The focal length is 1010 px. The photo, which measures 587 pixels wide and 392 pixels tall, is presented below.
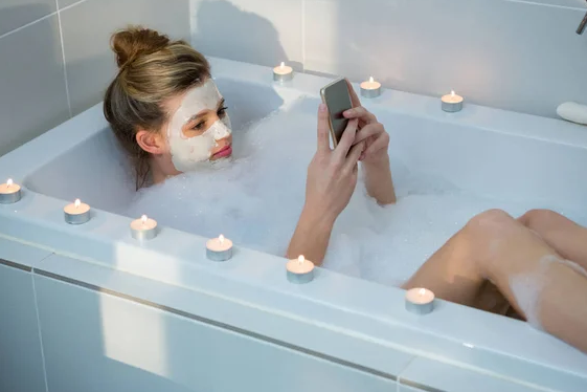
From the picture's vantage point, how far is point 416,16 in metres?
2.34

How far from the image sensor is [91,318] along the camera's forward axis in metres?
1.76

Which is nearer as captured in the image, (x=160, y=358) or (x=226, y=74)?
(x=160, y=358)

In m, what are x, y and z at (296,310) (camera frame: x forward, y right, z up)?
(1.60, 0.00, -0.18)

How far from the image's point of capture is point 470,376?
1.48 m

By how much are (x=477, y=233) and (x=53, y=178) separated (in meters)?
0.89

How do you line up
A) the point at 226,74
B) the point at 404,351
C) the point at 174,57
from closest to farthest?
1. the point at 404,351
2. the point at 174,57
3. the point at 226,74

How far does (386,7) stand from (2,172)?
3.14ft

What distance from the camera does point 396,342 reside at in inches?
60.2

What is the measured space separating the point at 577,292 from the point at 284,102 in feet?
3.53

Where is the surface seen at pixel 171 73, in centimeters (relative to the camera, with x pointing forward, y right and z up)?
(208, -25, 25)

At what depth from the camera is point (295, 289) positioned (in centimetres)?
162

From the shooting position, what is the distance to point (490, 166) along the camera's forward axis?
2210 millimetres

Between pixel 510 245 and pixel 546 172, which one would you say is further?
pixel 546 172

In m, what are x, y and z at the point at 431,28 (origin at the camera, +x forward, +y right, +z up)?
(2.34, 0.32, 0.39)

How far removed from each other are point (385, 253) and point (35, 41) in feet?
2.84

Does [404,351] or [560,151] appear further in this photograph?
[560,151]

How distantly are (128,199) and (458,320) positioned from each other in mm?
939

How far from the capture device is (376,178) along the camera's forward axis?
2.13 metres

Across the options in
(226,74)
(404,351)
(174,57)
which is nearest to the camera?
(404,351)

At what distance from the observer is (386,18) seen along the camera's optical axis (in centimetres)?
238

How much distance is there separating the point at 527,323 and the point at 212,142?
848mm

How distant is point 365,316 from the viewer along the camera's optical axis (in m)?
1.57
